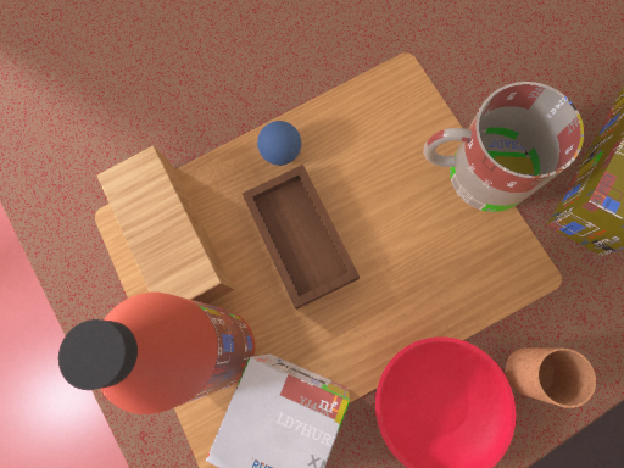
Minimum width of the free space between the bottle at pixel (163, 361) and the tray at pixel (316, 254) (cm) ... 4.3 cm
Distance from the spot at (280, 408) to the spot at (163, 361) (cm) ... 10.0 cm
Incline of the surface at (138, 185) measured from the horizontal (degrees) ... 0 degrees
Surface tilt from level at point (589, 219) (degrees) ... 90 degrees
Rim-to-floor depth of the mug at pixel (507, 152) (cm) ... 8.3 cm
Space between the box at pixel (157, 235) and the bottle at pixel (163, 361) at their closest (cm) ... 0.4 cm
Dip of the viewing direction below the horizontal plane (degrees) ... 76 degrees
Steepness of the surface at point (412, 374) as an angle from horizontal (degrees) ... 24 degrees
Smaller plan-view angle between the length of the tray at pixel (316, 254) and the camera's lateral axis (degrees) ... 65 degrees
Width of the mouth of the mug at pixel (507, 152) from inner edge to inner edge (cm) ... 7.1 cm
